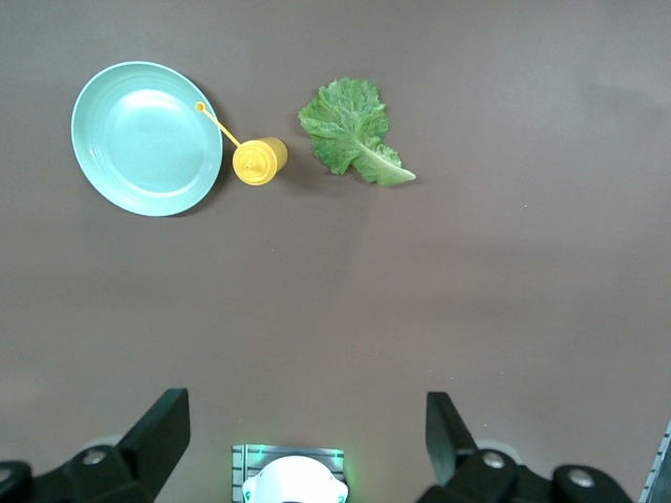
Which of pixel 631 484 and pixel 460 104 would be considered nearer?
pixel 460 104

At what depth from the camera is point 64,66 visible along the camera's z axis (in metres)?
0.531

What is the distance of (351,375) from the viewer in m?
0.672

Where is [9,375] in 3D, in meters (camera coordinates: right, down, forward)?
(-0.539, 0.201, 0.660)

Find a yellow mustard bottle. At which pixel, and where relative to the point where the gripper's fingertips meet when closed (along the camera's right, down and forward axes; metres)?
(257, 161), offset (-0.073, -0.155, 0.259)

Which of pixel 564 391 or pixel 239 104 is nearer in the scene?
pixel 239 104

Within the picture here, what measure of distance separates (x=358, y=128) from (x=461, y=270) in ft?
0.875

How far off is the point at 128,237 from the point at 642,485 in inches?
39.28

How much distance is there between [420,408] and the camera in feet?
2.271

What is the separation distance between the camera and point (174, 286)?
622 millimetres

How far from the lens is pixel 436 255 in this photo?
0.615 meters

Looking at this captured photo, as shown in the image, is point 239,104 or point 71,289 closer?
point 239,104

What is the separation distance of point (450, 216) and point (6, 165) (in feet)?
2.087

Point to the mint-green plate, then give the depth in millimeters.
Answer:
(147, 136), 553 millimeters

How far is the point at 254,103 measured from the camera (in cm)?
54.9

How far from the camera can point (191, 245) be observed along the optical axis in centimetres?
60.4

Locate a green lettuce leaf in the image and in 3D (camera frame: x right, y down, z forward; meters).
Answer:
(352, 132), at (0.019, -0.161, 0.539)

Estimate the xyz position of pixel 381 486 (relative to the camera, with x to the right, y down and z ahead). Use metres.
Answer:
(0.079, 0.428, 0.739)

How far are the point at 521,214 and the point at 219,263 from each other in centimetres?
45.7

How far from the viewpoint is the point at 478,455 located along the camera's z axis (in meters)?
0.108
